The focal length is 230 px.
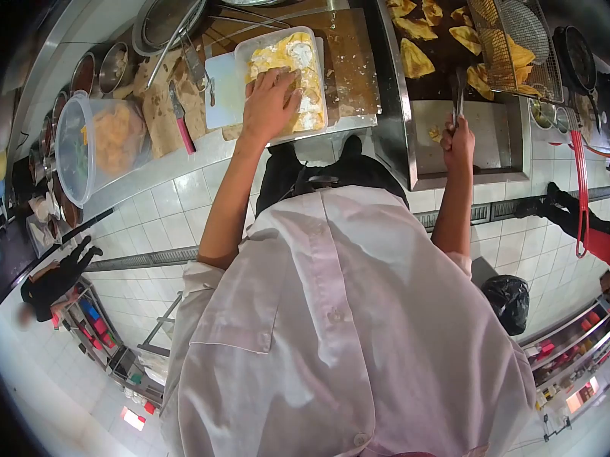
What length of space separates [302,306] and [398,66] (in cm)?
51.7

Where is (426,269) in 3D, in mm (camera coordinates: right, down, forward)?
(120, 42, 208)

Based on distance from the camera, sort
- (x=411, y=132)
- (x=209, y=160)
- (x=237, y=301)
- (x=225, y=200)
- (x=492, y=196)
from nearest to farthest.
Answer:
1. (x=237, y=301)
2. (x=225, y=200)
3. (x=411, y=132)
4. (x=209, y=160)
5. (x=492, y=196)

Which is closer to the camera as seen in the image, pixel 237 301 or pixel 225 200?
pixel 237 301

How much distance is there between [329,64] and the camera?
416 millimetres

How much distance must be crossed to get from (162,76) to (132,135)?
182 millimetres

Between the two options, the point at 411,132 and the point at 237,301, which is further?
the point at 411,132

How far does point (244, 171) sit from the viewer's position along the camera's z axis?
0.375 meters

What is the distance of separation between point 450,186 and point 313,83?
1.130 ft

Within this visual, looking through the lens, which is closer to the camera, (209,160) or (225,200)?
(225,200)

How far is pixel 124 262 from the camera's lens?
77.20 inches

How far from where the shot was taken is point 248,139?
0.376m

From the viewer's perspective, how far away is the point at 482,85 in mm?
441

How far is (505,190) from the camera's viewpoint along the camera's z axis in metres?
1.163

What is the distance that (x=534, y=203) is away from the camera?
1.151 meters

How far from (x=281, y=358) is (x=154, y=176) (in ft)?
2.224

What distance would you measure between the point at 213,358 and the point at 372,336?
15.1 cm

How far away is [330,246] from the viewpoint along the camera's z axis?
245 millimetres

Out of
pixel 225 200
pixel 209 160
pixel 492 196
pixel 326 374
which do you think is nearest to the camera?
pixel 326 374

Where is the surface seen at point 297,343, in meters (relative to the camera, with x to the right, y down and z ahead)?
(-0.008, 0.096, 0.179)

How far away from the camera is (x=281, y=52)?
395 millimetres

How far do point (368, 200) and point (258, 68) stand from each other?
38.5 centimetres

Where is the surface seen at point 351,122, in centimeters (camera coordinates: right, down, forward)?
(9.7, -23.4, 46.9)
